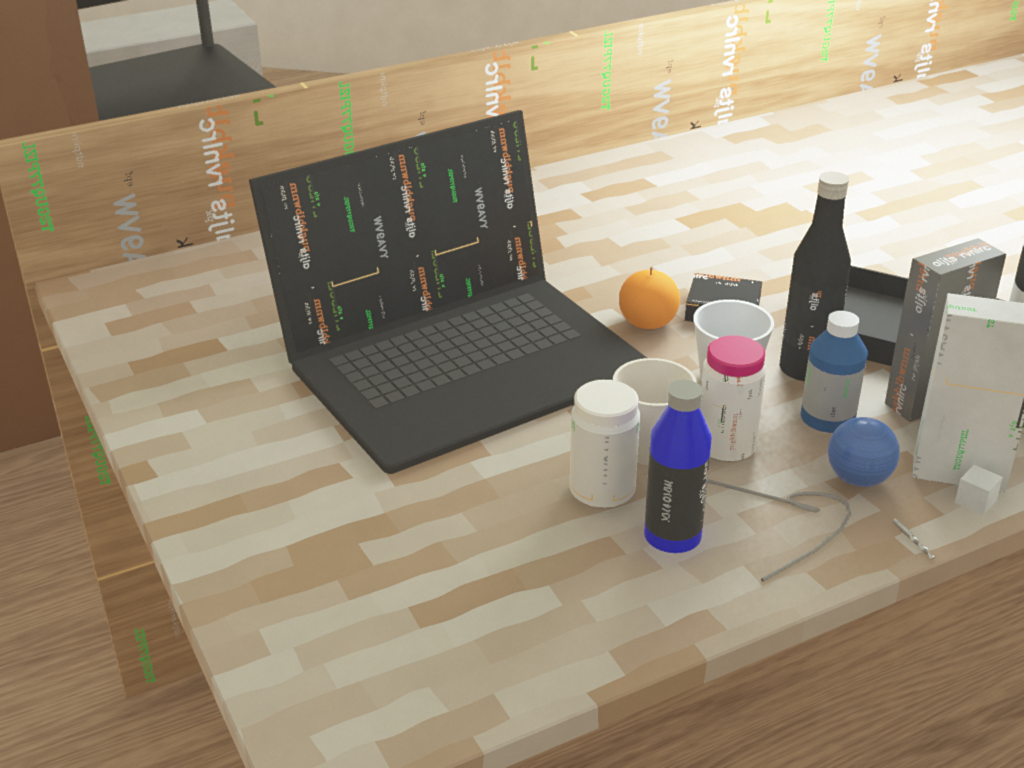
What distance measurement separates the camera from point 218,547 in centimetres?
123.3

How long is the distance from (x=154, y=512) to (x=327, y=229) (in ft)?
1.21

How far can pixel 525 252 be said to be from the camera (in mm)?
1590

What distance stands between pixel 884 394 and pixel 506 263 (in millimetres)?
461

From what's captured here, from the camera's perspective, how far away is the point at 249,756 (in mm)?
1033

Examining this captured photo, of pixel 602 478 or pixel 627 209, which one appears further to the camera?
pixel 627 209

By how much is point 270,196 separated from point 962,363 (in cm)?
71.8

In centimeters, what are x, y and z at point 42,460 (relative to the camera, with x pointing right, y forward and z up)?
(-90.1, 254.6, -14.7)

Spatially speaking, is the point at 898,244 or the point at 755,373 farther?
the point at 898,244

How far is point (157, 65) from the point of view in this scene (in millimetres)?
2988

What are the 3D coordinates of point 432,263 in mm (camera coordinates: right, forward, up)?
(-92, 1527, 139)

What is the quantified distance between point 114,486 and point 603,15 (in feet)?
8.29

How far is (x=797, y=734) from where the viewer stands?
1988mm

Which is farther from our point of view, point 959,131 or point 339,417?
point 959,131

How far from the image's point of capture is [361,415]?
4.540 ft

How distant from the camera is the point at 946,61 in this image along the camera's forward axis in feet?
7.17

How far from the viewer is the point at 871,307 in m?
1.57
